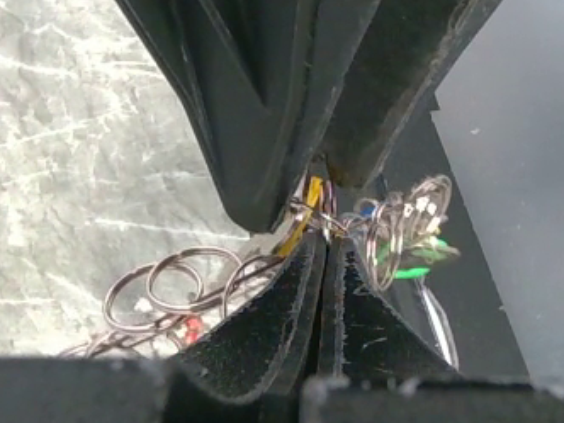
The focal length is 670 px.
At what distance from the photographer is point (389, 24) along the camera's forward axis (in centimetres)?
13.0

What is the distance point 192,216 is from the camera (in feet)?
1.382

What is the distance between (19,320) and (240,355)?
0.338 metres

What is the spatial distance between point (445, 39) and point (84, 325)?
0.321 metres

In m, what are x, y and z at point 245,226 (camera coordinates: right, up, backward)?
(-0.007, -0.003, -0.141)

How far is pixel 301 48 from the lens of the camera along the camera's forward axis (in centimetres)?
9.9

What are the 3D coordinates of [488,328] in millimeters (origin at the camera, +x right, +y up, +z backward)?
(140, -79, -442)

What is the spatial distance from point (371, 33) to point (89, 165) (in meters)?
0.310

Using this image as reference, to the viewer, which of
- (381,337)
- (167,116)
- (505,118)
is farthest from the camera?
(505,118)

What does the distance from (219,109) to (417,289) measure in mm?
331

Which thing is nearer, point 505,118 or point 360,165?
point 360,165

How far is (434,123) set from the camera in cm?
46.7

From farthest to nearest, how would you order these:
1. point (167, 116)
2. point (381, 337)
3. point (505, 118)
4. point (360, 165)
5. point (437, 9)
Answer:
point (505, 118) > point (167, 116) > point (360, 165) > point (437, 9) > point (381, 337)

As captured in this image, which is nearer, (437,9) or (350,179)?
(437,9)

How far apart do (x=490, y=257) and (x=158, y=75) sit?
25.5cm

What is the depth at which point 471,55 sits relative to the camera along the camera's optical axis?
0.490 meters

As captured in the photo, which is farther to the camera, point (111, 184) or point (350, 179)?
point (111, 184)

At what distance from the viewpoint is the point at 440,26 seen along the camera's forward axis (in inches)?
4.80

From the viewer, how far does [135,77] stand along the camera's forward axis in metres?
0.433

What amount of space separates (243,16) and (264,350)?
5.7cm

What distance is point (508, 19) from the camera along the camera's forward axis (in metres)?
0.506

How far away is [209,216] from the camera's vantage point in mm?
423

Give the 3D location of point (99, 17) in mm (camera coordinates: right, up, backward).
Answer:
(-117, 125, -437)
